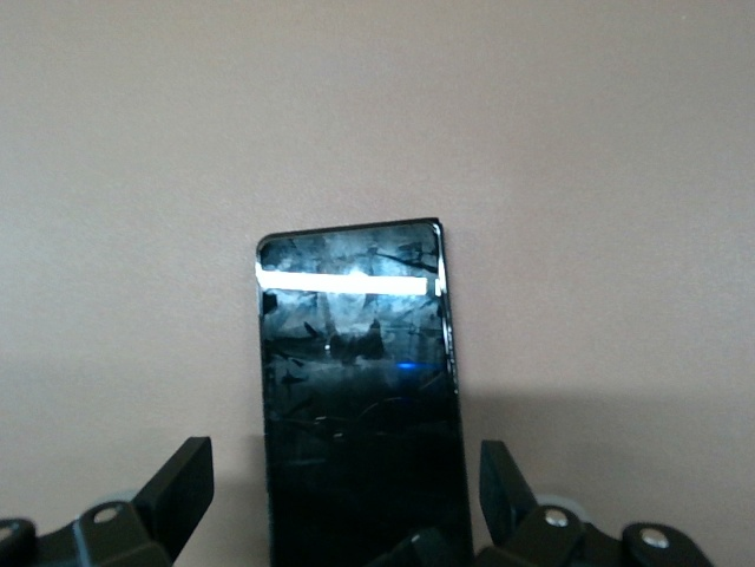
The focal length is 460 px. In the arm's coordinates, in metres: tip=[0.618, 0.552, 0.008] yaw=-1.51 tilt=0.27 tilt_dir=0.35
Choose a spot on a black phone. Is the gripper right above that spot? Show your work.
Black phone: pixel (366, 448)
Spot straight below the gripper: (350, 451)
Error right in the picture ≈ 0.006 m
Error up in the picture ≈ 0.001 m
Picture right, in the arm's axes = (cos(yaw), sin(yaw)) = (cos(-1.51), sin(-1.51)) = (0.061, -0.998)
Picture up, in the arm's axes = (-sin(yaw), cos(yaw)) = (0.998, 0.061)
Move = error right · picture right + error up · picture up = 0.006 · (0.061, -0.998) + 0.001 · (0.998, 0.061) = (0.001, -0.006) m
New position = tip + move = (0.618, 0.552) + (0.001, -0.006) = (0.619, 0.546) m
Length of the move = √(0.001² + (-0.006)²) = 0.006 m
Lined up (within 0.02 m)? 0.006 < 0.02, so yes
